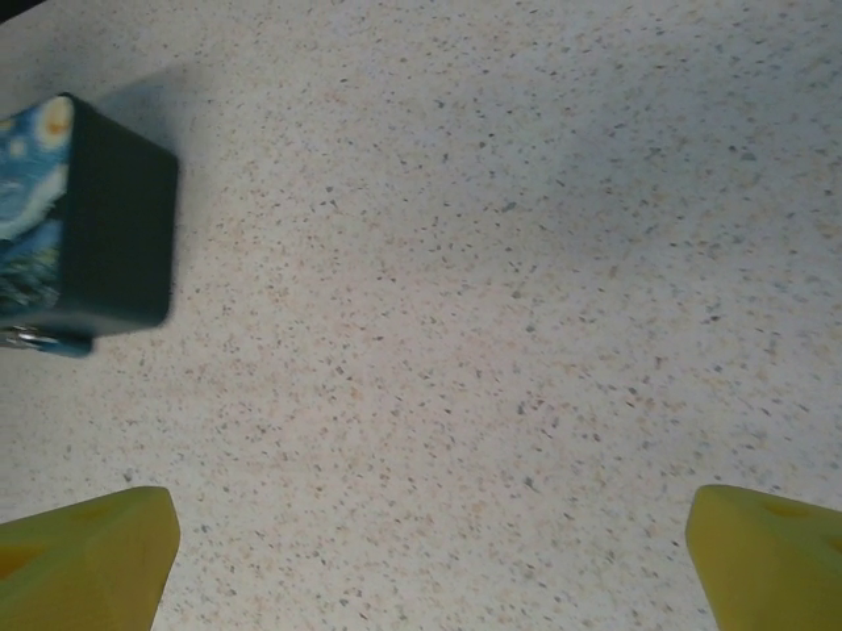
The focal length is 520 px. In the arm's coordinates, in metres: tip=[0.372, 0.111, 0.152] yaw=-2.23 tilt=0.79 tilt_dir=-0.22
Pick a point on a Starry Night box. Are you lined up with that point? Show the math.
Starry Night box: at (86, 184)
Where the gripper would land if it went straight down: (560, 471)
Gap right in the image ≈ -0.238 m
Gap up in the image ≈ 0.156 m
Image right, in the arm's axes = (cos(yaw), sin(yaw)) = (cos(-2.23), sin(-2.23)) = (-0.612, -0.790)
Image up, in the arm's axes = (-sin(yaw), cos(yaw)) = (0.790, -0.612)
Move = gap right * image right + gap up * image up = -0.238 * (-0.612, -0.790) + 0.156 * (0.790, -0.612) = (0.269, 0.093) m
Target = tip + move = (0.372, 0.111) + (0.269, 0.093) = (0.641, 0.204) m
Length of the move = sqrt(0.269^2 + 0.093^2) = 0.285 m
Lined up (within 0.02 m)? 0.285 >= 0.02, so no
